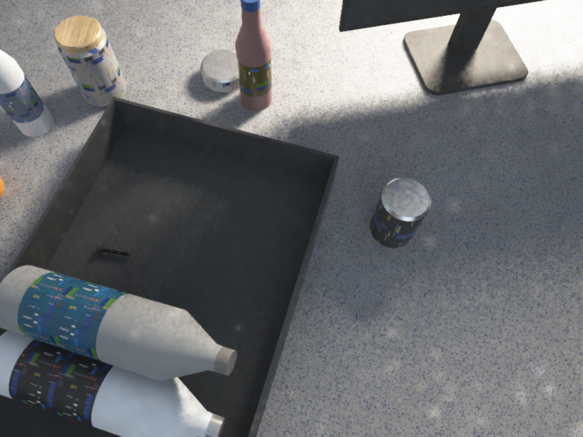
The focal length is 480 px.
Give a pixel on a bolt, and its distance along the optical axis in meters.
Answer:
(111, 250), 0.765 meters

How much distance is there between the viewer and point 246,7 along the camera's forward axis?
2.367ft

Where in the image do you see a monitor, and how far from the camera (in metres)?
(444,49), 0.983 metres

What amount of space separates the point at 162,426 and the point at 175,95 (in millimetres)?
596

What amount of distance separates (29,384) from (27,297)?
111 mm

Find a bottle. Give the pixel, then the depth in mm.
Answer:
(108, 325), 568 mm

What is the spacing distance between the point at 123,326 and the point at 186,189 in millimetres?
320

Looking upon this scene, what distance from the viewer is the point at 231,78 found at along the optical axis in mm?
902

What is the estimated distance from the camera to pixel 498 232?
812 millimetres

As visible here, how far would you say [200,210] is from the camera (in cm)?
81.3

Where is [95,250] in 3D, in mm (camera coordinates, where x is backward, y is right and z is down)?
(-776, -316, 52)

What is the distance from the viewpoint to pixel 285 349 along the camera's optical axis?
0.717 meters

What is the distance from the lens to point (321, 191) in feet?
2.742

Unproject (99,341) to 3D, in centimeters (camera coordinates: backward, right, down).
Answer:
(-56.8, -22.7, 14.6)

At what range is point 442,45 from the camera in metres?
0.987

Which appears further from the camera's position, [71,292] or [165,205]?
[165,205]

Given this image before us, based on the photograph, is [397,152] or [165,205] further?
[397,152]

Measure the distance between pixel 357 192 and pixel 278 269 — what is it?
0.199 metres

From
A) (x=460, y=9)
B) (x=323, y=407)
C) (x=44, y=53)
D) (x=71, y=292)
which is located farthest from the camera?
(x=44, y=53)

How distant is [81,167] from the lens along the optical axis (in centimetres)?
78.1
